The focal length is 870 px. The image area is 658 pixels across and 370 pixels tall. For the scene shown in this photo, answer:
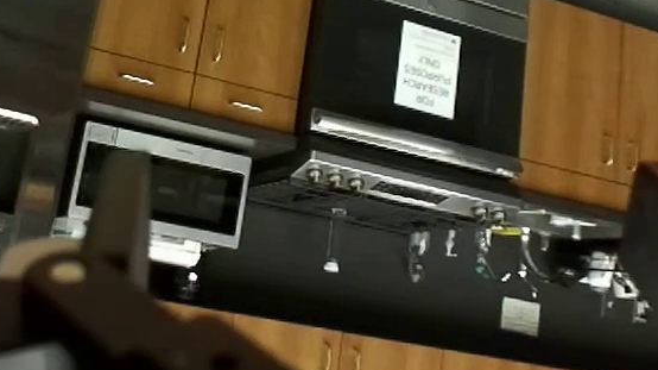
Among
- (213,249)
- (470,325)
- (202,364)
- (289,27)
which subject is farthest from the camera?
(470,325)

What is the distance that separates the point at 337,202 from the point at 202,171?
0.653 meters

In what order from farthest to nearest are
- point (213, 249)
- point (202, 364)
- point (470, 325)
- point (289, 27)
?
point (470, 325) → point (213, 249) → point (289, 27) → point (202, 364)

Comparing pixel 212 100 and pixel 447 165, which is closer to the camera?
pixel 212 100

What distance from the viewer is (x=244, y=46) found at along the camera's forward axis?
3063 millimetres

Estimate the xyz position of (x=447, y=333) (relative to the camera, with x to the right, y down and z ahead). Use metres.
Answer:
(0.503, 0.639, 3.979)

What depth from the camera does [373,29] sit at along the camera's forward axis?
10.746 feet

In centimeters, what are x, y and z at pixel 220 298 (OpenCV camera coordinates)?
(-44.1, 45.0, 353.5)

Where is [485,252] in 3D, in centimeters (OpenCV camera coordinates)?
(69.6, 29.8, 411.2)

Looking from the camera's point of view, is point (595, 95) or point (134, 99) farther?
point (595, 95)

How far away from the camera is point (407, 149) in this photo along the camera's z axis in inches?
128.18

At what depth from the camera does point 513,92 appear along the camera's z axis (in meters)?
3.523

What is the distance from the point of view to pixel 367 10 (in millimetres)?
3276

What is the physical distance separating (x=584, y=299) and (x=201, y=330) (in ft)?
14.236

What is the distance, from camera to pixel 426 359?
12.439ft

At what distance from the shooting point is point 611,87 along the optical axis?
3.749 m

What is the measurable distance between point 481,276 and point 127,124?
6.234ft

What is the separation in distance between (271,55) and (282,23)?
13.5cm

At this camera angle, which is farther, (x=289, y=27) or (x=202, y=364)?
(x=289, y=27)

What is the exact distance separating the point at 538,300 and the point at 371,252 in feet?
2.802

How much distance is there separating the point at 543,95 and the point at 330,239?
41.51 inches

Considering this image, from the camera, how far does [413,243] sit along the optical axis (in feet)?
12.929

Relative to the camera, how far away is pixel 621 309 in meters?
4.319
